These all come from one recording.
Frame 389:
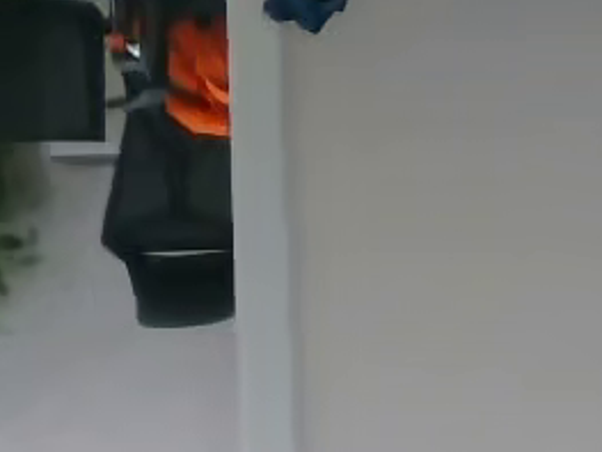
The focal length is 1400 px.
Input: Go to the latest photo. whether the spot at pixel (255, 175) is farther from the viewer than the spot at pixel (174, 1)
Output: nope
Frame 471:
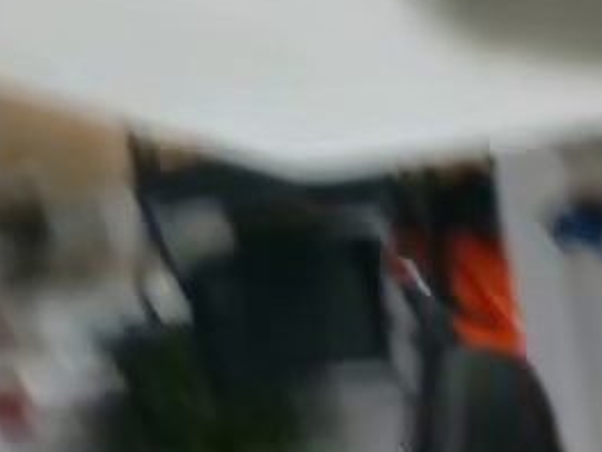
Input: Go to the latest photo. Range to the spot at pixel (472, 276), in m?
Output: 3.04 m
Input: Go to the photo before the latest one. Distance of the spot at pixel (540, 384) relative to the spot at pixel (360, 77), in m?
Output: 0.36 m
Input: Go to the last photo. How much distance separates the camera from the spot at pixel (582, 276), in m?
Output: 1.47 m
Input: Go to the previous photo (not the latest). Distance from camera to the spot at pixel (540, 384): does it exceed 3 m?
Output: nope
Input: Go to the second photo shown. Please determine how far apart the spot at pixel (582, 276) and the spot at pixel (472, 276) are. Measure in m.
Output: 1.58 m
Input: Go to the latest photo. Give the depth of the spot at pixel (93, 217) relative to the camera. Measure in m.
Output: 4.00 m
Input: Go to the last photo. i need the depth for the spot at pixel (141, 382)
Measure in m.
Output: 4.39 m
